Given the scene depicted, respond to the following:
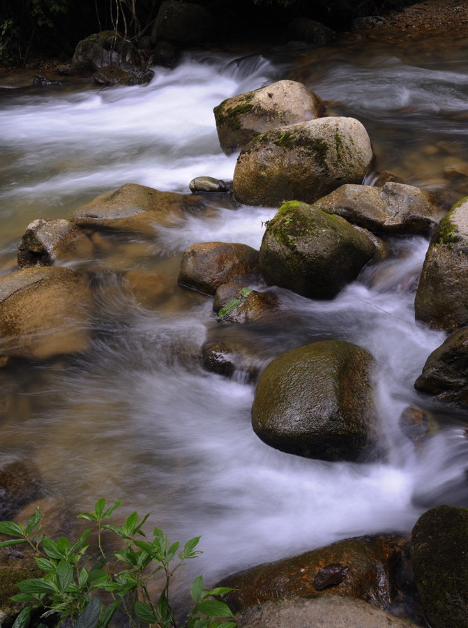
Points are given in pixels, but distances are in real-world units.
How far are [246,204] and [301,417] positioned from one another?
3.79m

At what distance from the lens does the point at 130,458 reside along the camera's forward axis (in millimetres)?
3633

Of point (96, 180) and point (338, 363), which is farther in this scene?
point (96, 180)

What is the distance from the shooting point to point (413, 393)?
3.89m

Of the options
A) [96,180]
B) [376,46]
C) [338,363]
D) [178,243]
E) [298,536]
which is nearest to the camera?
[298,536]

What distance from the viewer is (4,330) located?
4664 mm

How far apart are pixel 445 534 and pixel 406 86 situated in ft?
27.8

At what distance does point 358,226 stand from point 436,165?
1947 mm

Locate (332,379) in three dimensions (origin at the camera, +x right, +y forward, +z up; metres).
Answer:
(0.64, 3.43, -0.43)

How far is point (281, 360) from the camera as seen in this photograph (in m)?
3.81

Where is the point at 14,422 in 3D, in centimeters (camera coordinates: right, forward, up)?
(-162, 390, -80)

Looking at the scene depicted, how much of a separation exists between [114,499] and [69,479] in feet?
1.12

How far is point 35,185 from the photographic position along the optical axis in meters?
7.69

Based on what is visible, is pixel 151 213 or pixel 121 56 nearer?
pixel 151 213

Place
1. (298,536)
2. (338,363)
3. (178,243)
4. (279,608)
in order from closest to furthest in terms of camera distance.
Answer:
1. (279,608)
2. (298,536)
3. (338,363)
4. (178,243)

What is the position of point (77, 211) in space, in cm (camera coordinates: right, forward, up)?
(-189, 635, 123)

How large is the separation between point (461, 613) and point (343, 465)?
4.22ft

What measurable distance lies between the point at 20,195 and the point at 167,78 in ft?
20.0

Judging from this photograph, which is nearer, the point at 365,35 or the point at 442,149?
the point at 442,149

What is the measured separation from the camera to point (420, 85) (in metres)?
9.02

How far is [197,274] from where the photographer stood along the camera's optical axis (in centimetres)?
513

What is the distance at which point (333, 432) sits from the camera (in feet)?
10.8

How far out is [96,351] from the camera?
462 cm
